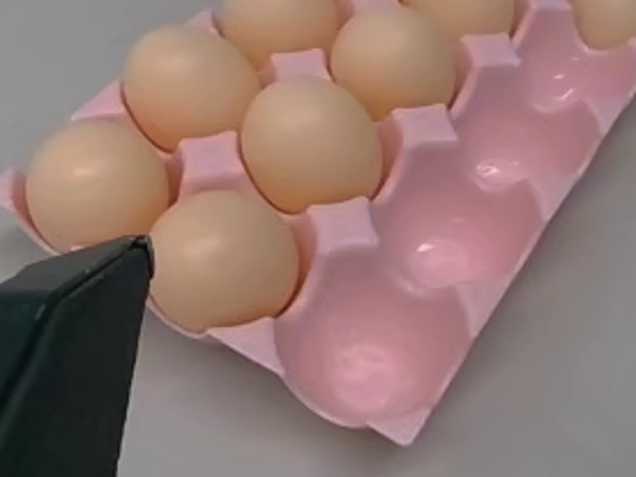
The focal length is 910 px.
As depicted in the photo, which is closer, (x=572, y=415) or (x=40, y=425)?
(x=40, y=425)

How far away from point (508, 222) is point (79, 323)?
0.194 m

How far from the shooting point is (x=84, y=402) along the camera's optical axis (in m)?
0.082

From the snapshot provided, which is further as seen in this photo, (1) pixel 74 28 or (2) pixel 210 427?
(1) pixel 74 28

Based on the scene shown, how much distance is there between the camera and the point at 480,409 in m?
0.244

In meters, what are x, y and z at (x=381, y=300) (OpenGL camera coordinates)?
(0.017, -0.017, -0.245)

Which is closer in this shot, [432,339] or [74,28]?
[432,339]

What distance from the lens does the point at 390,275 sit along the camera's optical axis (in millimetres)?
243

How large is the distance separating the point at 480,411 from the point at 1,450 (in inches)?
7.56

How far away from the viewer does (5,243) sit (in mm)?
273

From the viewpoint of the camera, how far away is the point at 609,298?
0.894 feet

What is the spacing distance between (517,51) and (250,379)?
0.487 ft

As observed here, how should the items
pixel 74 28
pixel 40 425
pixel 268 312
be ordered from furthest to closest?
pixel 74 28
pixel 268 312
pixel 40 425

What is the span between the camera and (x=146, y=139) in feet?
0.889

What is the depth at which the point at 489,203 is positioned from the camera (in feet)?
0.877

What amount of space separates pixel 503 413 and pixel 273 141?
9.6cm

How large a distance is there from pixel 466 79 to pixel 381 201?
58 millimetres

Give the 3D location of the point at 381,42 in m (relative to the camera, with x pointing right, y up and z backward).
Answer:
(0.019, 0.059, -0.270)

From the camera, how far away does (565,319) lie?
26.6 cm

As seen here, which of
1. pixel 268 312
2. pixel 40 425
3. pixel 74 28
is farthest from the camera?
pixel 74 28

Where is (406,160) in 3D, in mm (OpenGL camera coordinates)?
(26, 23, -261)

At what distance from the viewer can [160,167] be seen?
250 mm
